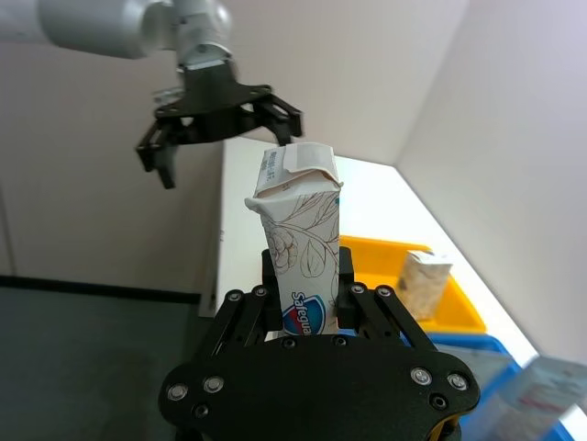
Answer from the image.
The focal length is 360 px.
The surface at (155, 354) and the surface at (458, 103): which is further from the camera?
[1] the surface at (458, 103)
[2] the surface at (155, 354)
[2] the surface at (155, 354)
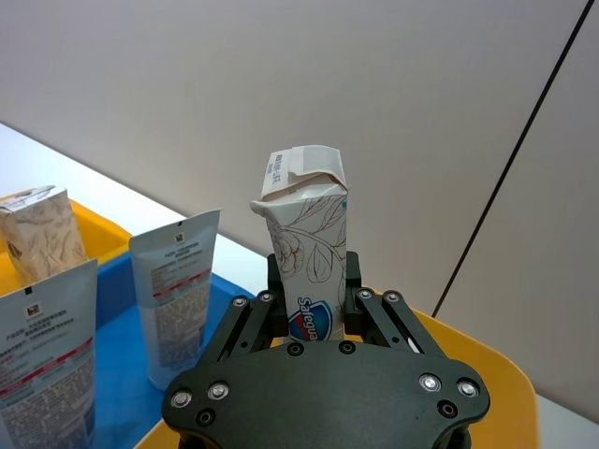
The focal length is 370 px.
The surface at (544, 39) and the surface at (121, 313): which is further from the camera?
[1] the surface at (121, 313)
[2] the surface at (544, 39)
[1] the surface at (121, 313)
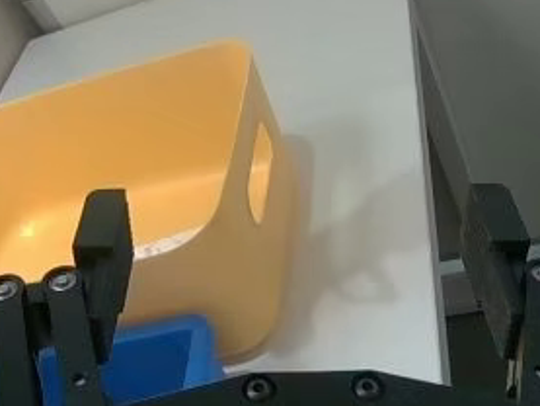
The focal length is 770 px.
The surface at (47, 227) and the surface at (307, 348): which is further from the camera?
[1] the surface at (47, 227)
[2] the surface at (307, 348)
[1] the surface at (47, 227)
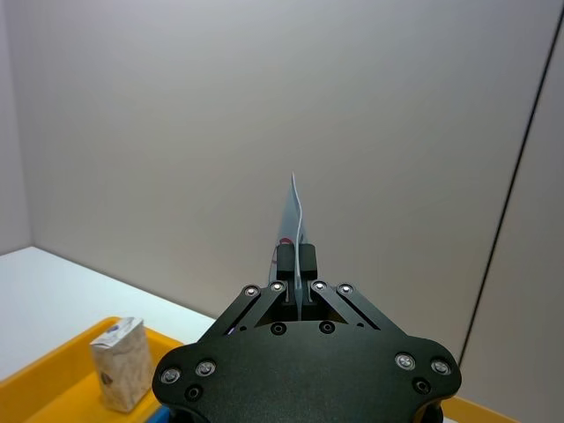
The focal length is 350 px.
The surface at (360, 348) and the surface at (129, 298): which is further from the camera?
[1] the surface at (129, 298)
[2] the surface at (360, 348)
[1] the surface at (129, 298)
